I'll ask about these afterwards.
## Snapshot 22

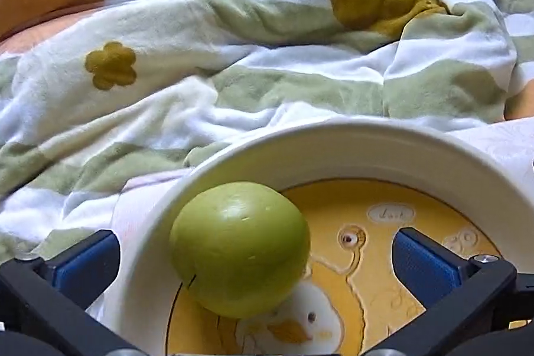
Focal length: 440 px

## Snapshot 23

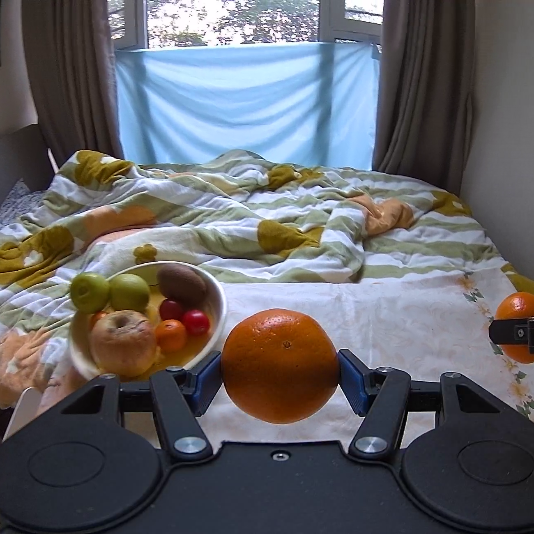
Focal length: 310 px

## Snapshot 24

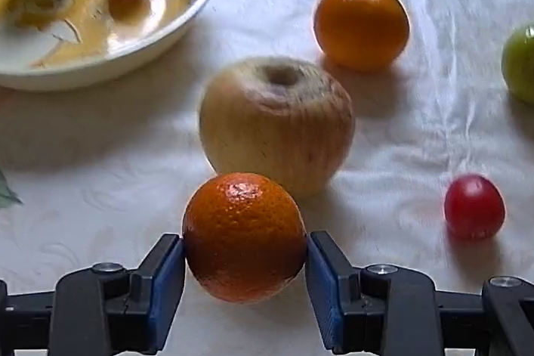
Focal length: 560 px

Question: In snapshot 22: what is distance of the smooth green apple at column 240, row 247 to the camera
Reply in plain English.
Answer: The estimated depth of the smooth green apple at column 240, row 247 from the camera is 14.5 cm.

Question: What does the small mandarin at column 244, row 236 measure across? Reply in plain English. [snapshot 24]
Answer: A grasp on the small mandarin at column 244, row 236 requires a jaw opening of about 3.1 cm.

